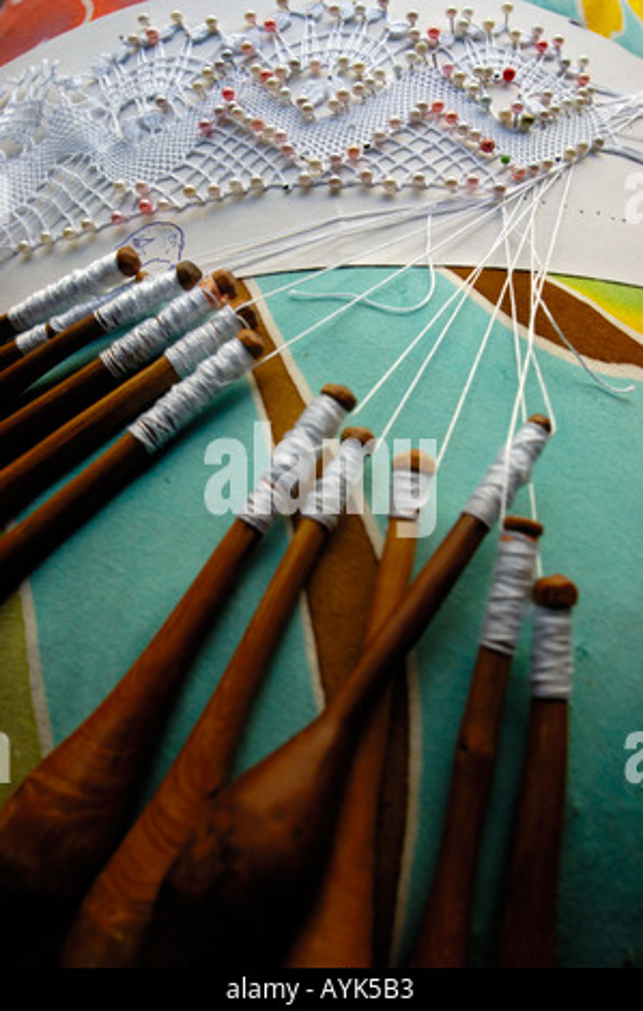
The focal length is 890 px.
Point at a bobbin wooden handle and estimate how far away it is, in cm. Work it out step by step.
Pixel: (287, 805)
Edges: (183, 964), (476, 521)
Apparent size = sqrt((476 - 183)^2 + (964 - 521)^2) = 531 px
True size ≈ 8.1 cm
Depth = focal length * true size / apparent size = 890 * 8.1 / 531 = 13.6 cm
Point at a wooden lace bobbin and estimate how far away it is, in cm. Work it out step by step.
Pixel: (196, 760)
Edges: (89, 966), (368, 433)
Apparent size = sqrt((368 - 89)^2 + (966 - 433)^2) = 602 px
True size ≈ 9.9 cm
Depth = focal length * true size / apparent size = 890 * 9.9 / 602 = 14.6 cm
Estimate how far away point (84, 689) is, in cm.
17.4
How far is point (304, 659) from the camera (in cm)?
17.3
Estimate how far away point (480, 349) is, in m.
0.220
